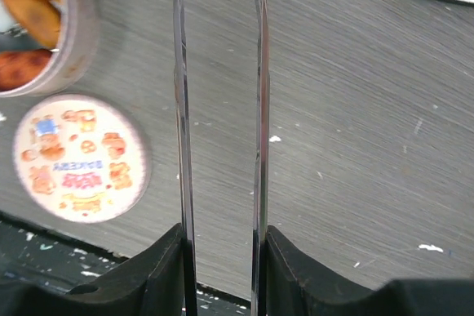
What is the projected distance from the fingertips to the food at pixel (6, 71) along the approach direction? Give it in cm. Answer in a sentence. Along where the gripper points, the separation between its tips and the food at pixel (6, 71) is 17.5 cm.
How distant is the printed bakery lid from the gripper fingertips? Give it in cm. Answer in a sentence. The printed bakery lid lies roughly 23.1 cm from the fingertips.
If I wanted my jaws lined up with the food at pixel (6, 71), how far would I slide sideways? Give it in cm. Answer in a sentence. With respect to the gripper tips, the lateral displacement of the food at pixel (6, 71) is 19.1 cm left.
